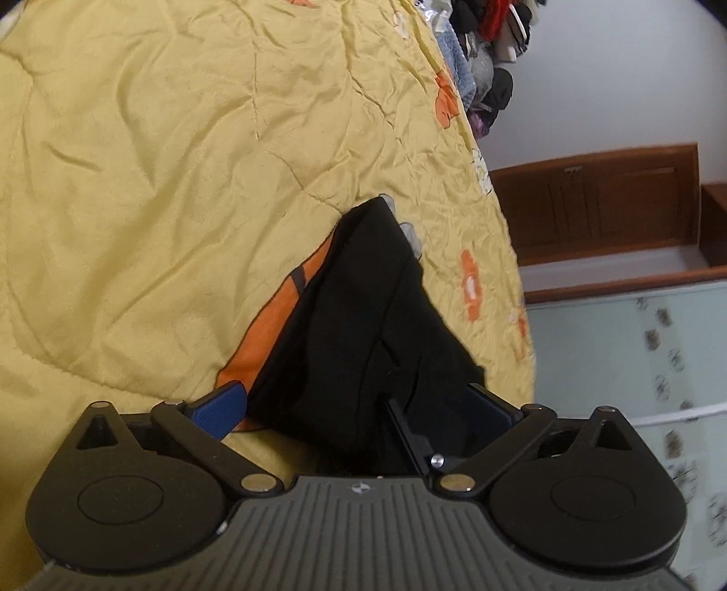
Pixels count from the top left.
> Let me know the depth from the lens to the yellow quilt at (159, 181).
around 11.4 cm
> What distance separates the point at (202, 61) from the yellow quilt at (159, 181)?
around 7.7 cm
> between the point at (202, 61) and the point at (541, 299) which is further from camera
the point at (541, 299)
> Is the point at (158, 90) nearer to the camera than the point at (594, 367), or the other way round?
the point at (158, 90)
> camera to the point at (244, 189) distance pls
around 15.2 cm
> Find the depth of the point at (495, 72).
around 172.4 cm
